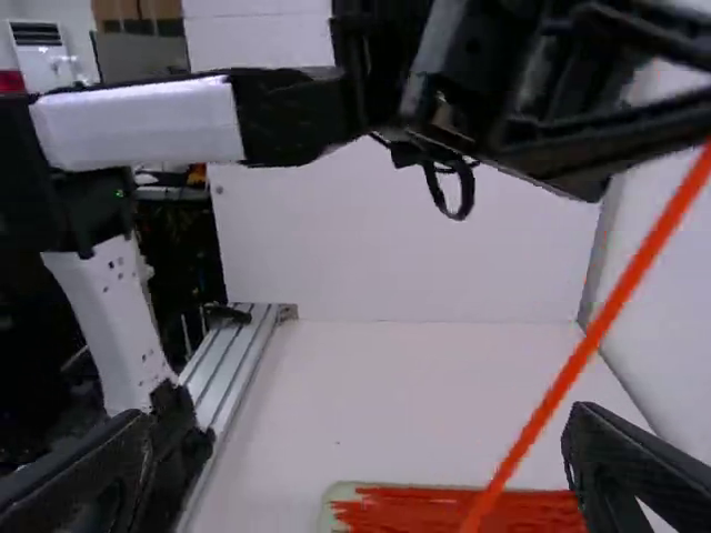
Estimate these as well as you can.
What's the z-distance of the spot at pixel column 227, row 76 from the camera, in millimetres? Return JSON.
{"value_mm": 255}

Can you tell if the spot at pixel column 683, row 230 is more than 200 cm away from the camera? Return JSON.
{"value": false}

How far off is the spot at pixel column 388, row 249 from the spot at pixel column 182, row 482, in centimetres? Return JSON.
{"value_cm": 55.5}

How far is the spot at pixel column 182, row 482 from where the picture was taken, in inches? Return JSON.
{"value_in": 21.3}

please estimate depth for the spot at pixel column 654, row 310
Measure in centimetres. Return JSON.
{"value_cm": 71.9}

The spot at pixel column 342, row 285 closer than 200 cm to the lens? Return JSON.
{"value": true}

